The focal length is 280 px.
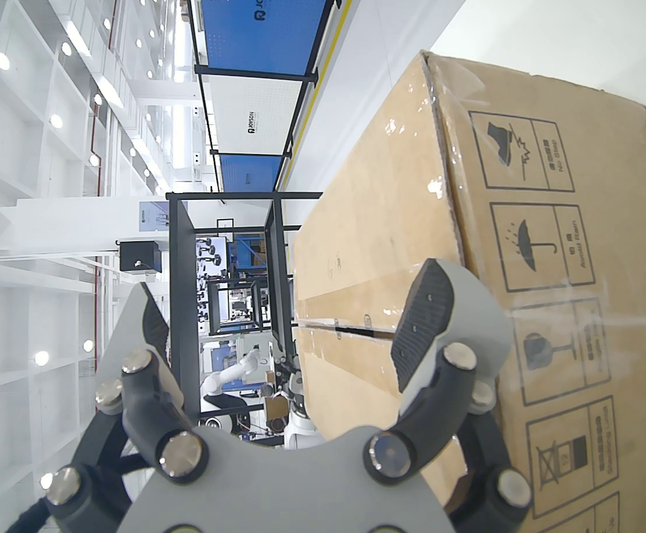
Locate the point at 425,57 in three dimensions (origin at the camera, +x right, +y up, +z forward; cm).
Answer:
(4.5, 8.9, 11.9)

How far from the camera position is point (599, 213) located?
0.417 feet

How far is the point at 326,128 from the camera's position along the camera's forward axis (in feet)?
8.515

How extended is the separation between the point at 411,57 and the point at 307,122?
2002 mm

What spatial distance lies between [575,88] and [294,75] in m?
3.063

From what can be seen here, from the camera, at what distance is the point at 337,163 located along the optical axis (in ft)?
7.886

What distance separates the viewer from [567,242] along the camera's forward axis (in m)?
0.122

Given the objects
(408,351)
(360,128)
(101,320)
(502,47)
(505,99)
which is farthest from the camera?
(101,320)

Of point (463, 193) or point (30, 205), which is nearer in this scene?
point (463, 193)

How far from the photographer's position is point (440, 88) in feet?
0.385

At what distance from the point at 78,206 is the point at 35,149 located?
1.193 m

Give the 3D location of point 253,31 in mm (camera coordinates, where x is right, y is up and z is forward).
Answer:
(-568, 1906, 2128)

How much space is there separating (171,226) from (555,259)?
0.915 m

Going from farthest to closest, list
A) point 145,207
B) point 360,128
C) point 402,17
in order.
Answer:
point 145,207
point 360,128
point 402,17

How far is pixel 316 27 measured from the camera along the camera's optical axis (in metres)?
2.209

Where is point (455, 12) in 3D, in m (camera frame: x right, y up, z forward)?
(0.534, 1.009, 1.072)

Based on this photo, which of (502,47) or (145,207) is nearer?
(502,47)

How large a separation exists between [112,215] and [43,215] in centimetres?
64.0

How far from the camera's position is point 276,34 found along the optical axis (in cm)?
219.1

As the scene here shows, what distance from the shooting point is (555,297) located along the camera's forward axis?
117 millimetres

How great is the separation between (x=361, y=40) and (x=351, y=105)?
41.4 centimetres

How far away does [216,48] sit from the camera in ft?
7.277

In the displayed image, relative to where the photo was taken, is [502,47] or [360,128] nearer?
[502,47]
